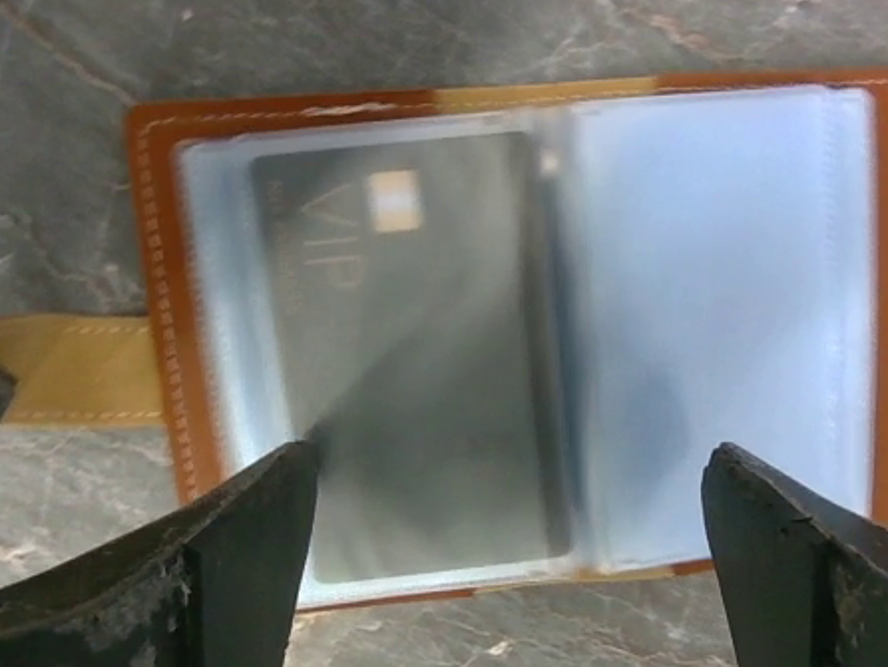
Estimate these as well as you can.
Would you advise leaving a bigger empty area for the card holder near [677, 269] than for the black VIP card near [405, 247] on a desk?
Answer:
Yes.
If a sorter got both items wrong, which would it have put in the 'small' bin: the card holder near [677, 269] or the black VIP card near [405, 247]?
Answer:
The card holder.
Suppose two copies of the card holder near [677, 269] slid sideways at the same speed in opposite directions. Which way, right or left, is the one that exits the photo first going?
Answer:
Right.
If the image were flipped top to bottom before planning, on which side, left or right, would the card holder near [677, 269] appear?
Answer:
Right.
